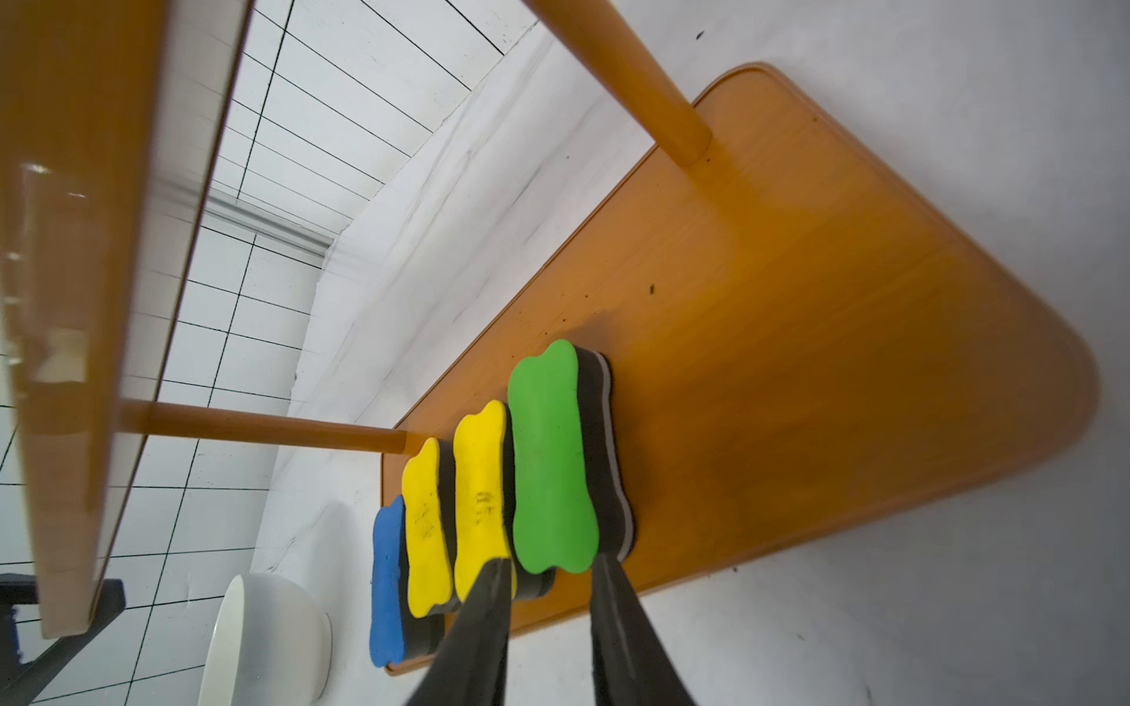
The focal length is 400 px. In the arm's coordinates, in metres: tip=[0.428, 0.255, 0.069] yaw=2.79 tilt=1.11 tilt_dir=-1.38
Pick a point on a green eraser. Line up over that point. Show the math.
Green eraser: at (554, 458)
Where the gripper would land: (656, 571)
Gap right in the picture ≈ -0.022 m
Gap up in the picture ≈ 0.033 m
Picture right, in the arm's axes = (cos(yaw), sin(yaw)) = (cos(2.79), sin(2.79)) = (-0.939, 0.344)
Picture up, in the arm's axes = (-sin(yaw), cos(yaw)) = (-0.344, -0.939)
Move = gap right * picture right + gap up * picture up = -0.022 * (-0.939, 0.344) + 0.033 * (-0.344, -0.939) = (0.009, -0.039) m
New position = tip + move = (0.428, 0.255) + (0.009, -0.039) = (0.437, 0.216) m
Length of the move = sqrt(0.009^2 + (-0.039)^2) = 0.040 m
Lined up before moving (within 0.02 m)? 0.040 >= 0.02, so no
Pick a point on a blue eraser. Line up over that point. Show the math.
Blue eraser: at (386, 581)
Where the gripper would land: (656, 571)
Gap right in the picture ≈ -0.145 m
Gap up in the picture ≈ -0.011 m
Picture right, in the arm's axes = (cos(yaw), sin(yaw)) = (cos(2.79), sin(2.79)) = (-0.939, 0.344)
Picture up, in the arm's axes = (-sin(yaw), cos(yaw)) = (-0.344, -0.939)
Move = gap right * picture right + gap up * picture up = -0.145 * (-0.939, 0.344) + (-0.011) * (-0.344, -0.939) = (0.140, -0.040) m
New position = tip + move = (0.428, 0.255) + (0.140, -0.040) = (0.568, 0.215) m
Length of the move = sqrt(0.140^2 + (-0.040)^2) = 0.146 m
Lined up before moving (within 0.02 m)? 0.146 >= 0.02, so no
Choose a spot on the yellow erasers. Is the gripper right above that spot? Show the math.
Yellow erasers: at (482, 489)
Where the gripper would land: (656, 571)
Gap right in the picture ≈ -0.064 m
Gap up in the picture ≈ 0.026 m
Picture right, in the arm's axes = (cos(yaw), sin(yaw)) = (cos(2.79), sin(2.79)) = (-0.939, 0.344)
Picture up, in the arm's axes = (-sin(yaw), cos(yaw)) = (-0.344, -0.939)
Move = gap right * picture right + gap up * picture up = -0.064 * (-0.939, 0.344) + 0.026 * (-0.344, -0.939) = (0.051, -0.046) m
New position = tip + move = (0.428, 0.255) + (0.051, -0.046) = (0.479, 0.209) m
Length of the move = sqrt(0.051^2 + (-0.046)^2) = 0.069 m
Lined up (within 0.02 m)? 0.069 >= 0.02, so no
